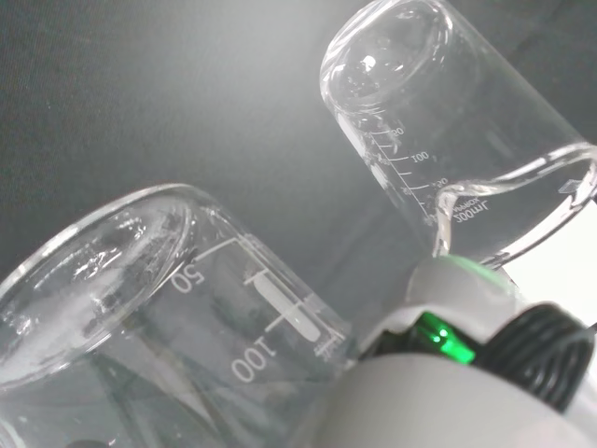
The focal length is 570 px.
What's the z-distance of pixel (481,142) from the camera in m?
Somewhere near 0.191 m.

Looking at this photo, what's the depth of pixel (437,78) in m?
That's 0.214 m.

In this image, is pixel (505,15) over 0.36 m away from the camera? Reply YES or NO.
NO

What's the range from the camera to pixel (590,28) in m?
It's about 0.298 m away.

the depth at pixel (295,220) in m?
Somewhere near 0.322 m.

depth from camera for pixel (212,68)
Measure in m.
Approximately 0.211 m.

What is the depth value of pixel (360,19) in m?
I'd estimate 0.219 m.

